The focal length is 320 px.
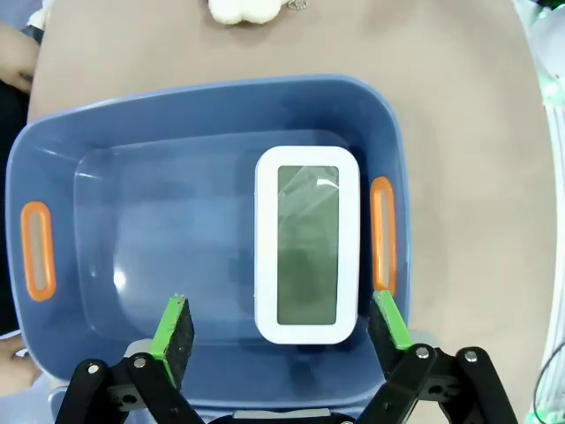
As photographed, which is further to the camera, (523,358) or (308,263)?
(523,358)

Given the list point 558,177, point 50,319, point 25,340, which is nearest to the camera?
point 25,340

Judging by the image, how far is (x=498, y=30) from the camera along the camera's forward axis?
0.889 ft

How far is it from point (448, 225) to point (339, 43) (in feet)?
0.656

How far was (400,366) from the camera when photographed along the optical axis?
0.087 meters

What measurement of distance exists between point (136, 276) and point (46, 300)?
8.8 cm

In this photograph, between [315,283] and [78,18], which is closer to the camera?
[315,283]

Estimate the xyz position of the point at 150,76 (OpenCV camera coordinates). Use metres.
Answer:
(-0.128, -0.136, 0.273)

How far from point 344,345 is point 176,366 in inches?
6.86

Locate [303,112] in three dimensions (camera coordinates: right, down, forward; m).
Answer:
(0.015, -0.076, 0.225)

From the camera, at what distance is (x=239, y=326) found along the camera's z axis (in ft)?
0.878

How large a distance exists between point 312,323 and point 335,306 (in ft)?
0.065

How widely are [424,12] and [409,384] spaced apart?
0.351m

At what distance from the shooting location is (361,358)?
0.722ft

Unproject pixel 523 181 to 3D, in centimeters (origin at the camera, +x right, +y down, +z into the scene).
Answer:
(25.4, -3.7, 27.0)

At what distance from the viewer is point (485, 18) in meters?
0.271

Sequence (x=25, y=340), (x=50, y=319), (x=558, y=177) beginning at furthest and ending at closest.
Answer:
(x=558, y=177) > (x=50, y=319) > (x=25, y=340)

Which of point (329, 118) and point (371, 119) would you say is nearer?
point (371, 119)

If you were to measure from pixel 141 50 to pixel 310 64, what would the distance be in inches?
6.73

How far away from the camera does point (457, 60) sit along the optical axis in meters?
0.272

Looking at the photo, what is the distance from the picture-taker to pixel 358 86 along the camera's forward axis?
0.172 m

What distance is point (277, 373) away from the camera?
8.62 inches

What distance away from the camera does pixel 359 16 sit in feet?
0.895
